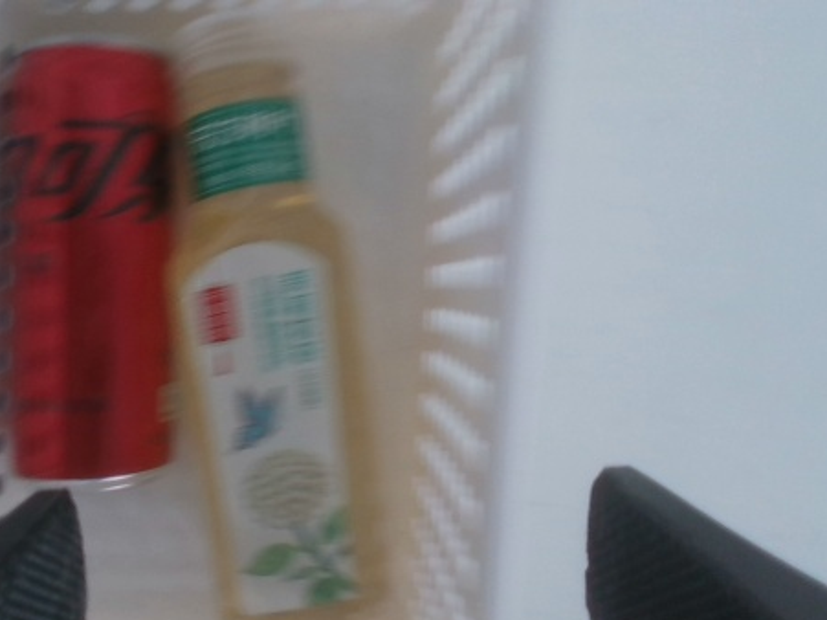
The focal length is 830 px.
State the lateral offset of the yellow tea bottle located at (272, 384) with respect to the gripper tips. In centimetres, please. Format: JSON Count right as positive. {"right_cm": -1.6}
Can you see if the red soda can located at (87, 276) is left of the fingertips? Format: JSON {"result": true}
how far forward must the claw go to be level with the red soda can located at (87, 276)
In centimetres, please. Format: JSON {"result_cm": 13.4}
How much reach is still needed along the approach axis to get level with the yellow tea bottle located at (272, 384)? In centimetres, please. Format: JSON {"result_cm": 12.1}
